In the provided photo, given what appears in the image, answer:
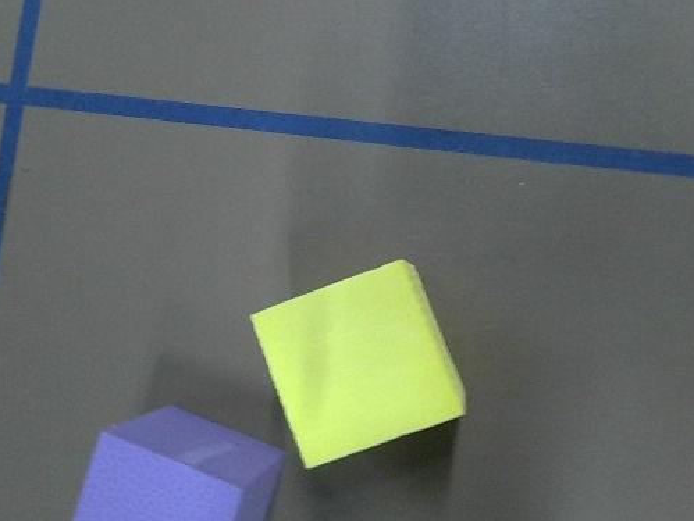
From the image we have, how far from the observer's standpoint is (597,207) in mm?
261

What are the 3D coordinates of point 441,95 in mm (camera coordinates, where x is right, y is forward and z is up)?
(41, 276, 72)

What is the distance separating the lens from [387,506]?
274 millimetres

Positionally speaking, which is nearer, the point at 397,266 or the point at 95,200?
the point at 397,266

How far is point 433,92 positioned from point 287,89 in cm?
6.6

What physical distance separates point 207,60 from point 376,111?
0.083 metres

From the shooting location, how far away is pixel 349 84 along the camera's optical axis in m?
0.285

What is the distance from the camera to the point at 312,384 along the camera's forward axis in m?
0.223

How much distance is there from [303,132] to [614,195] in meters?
0.135

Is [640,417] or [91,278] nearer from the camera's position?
[640,417]

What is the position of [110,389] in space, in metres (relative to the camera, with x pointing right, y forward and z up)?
(-0.110, 0.303, -0.060)

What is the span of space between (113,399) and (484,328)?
174mm

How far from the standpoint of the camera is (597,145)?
0.859 ft

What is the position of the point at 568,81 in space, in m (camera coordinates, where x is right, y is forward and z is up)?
(0.093, 0.265, 0.075)

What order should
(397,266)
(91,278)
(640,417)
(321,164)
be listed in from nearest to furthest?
(397,266) → (640,417) → (321,164) → (91,278)

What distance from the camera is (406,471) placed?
273 mm

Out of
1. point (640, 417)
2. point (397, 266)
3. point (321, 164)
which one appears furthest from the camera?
point (321, 164)

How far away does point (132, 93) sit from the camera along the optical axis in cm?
30.7

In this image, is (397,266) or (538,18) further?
(538,18)

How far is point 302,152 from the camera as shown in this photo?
0.288 m

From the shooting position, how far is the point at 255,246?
29.1cm

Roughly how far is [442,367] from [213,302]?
0.405ft

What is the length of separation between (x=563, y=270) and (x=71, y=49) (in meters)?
0.251
